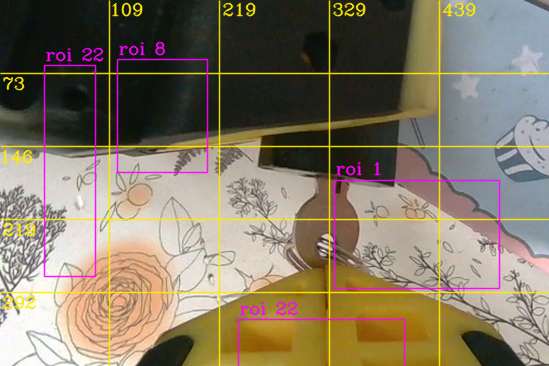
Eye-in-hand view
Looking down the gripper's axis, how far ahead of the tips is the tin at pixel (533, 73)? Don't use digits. one inch
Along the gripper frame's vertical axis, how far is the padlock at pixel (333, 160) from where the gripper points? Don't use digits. up: one inch
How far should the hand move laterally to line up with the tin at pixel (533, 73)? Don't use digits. right: two inches
